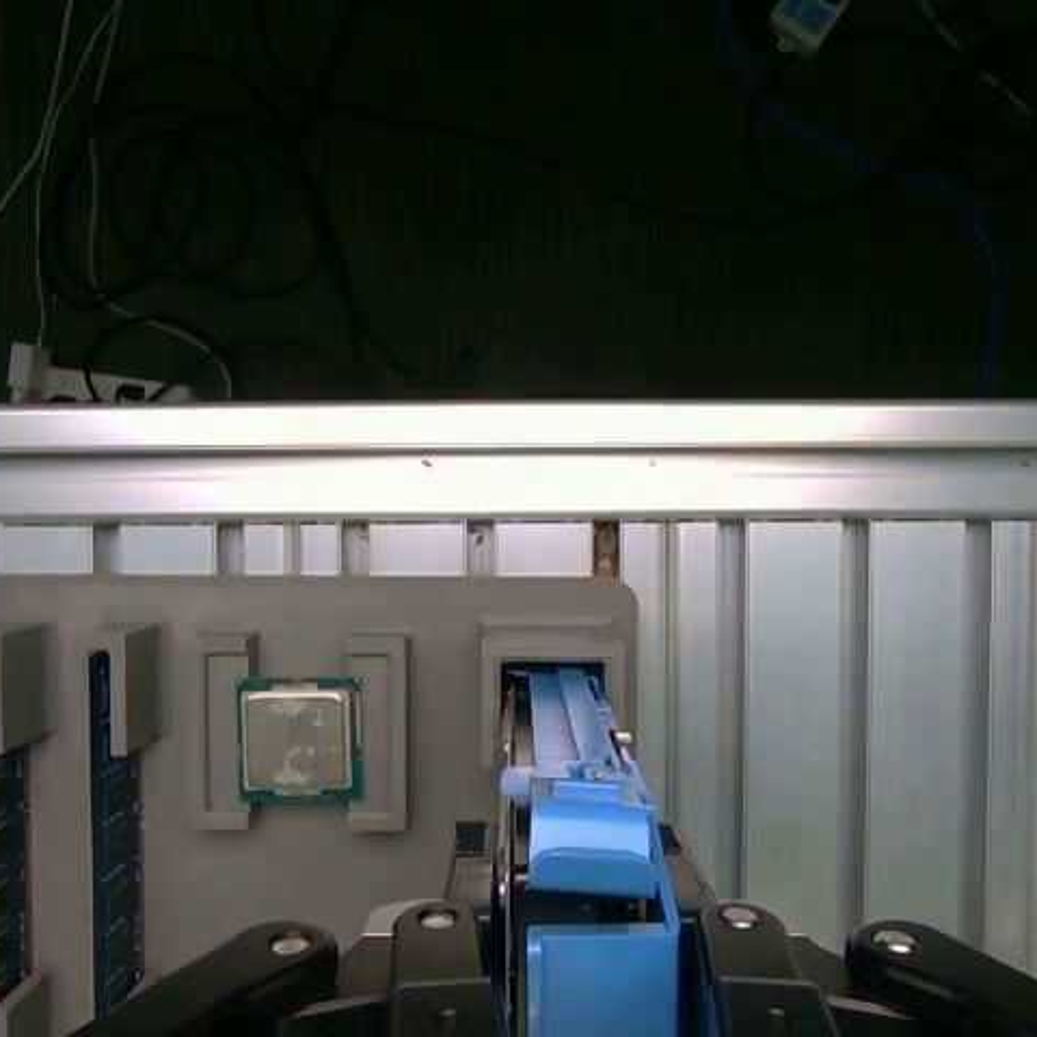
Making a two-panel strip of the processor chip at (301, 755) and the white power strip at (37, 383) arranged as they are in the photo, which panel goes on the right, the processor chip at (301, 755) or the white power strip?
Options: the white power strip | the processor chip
the processor chip
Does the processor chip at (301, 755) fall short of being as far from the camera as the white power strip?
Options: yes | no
yes
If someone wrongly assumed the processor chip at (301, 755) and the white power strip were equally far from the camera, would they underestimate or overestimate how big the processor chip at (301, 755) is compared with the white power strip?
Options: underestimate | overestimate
overestimate
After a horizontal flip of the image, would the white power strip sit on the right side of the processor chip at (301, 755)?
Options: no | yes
yes
